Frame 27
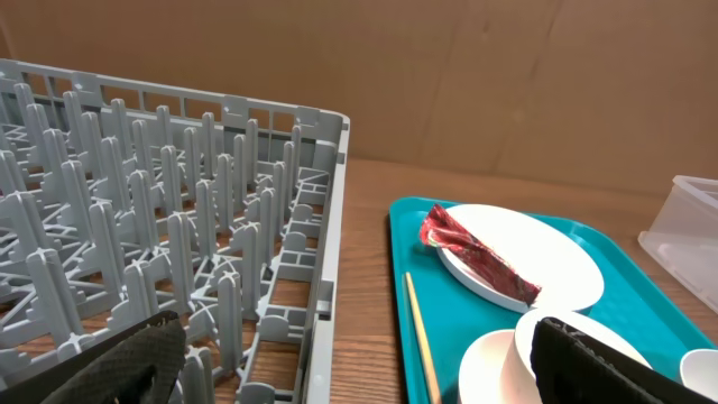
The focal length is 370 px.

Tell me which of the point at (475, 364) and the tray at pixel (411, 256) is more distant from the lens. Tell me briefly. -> I'd go with the tray at pixel (411, 256).
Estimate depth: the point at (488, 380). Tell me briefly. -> It's roughly 0.240 meters from the lens.
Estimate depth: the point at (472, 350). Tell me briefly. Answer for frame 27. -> Approximately 0.246 meters.
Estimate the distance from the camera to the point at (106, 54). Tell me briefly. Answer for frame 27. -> It's about 0.517 meters away.
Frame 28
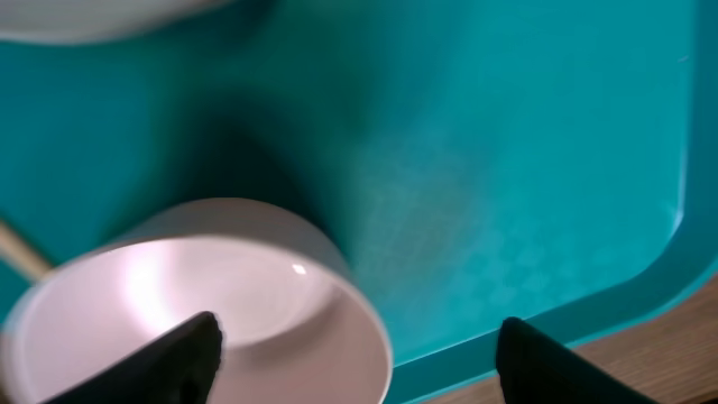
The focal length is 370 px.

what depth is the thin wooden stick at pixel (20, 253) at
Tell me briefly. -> 0.138 meters from the camera.
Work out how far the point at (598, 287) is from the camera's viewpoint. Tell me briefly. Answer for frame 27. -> Roughly 0.379 meters from the viewpoint.
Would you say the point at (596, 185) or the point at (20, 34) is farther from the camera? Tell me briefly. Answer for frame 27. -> Looks like the point at (596, 185).
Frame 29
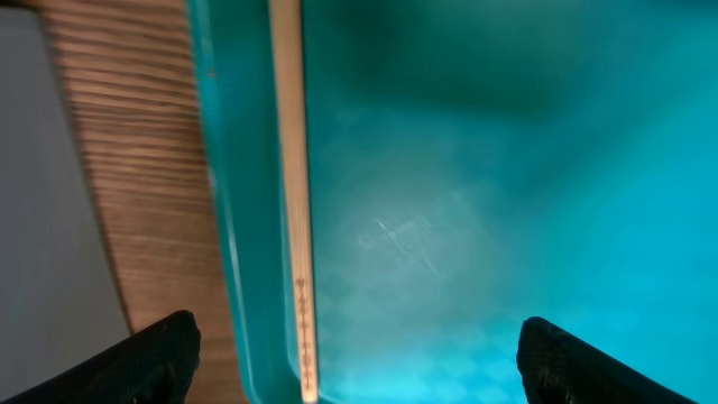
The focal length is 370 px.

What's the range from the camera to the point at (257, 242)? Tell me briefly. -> Estimated at 0.123 meters.
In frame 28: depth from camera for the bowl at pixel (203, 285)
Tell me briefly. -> Close to 0.156 meters.
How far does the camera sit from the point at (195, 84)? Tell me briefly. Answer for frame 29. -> Its depth is about 0.108 meters.
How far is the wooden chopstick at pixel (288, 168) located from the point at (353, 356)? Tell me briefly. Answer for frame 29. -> I get 0.091 meters.
